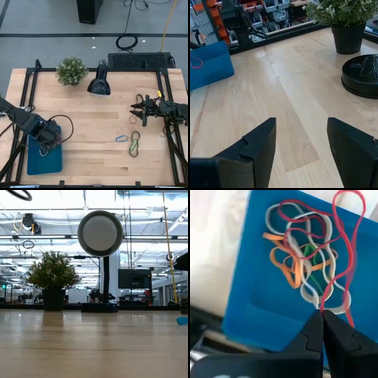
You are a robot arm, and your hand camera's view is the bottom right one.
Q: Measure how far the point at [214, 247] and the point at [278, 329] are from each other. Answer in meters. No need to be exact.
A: 0.15 m
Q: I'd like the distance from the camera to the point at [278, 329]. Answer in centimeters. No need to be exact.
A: 27 cm
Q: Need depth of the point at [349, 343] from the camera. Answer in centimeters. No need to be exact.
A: 6 cm
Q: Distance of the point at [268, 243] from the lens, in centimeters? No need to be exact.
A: 24 cm
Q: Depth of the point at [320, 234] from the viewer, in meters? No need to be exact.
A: 0.22 m
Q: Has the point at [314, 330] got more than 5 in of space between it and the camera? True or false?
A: false
